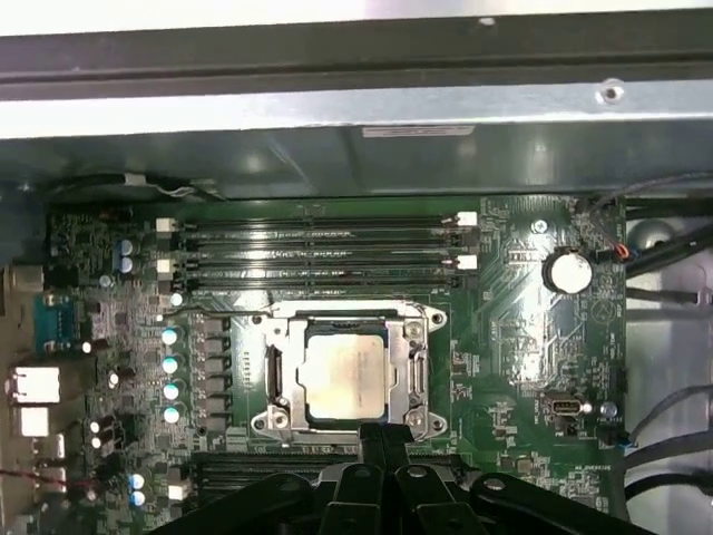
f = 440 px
What's the z-distance of the motherboard at (524, 336) from the camera, in cm? Round it.
Approx. 23 centimetres.
How far does the motherboard at (524, 336) sit from the cpu at (343, 378), in cm? Round it.
Approx. 10 centimetres.
Tell me which of the surface at (547, 32) and the cpu at (343, 378) sits nearer to the lens.
The surface at (547, 32).
what depth is the surface at (486, 85) at
Measure in cm. Round it.
Approx. 8 centimetres.
Is the surface at (516, 329) more distant from the camera than 30 centimetres?
No.
Depth of the surface at (496, 401) from the viewer, in cm? Round it.
Approx. 23 centimetres.
Now find how far the surface at (516, 329) is from the surface at (694, 239). Measure in cm. Round it.
Approx. 11 centimetres.
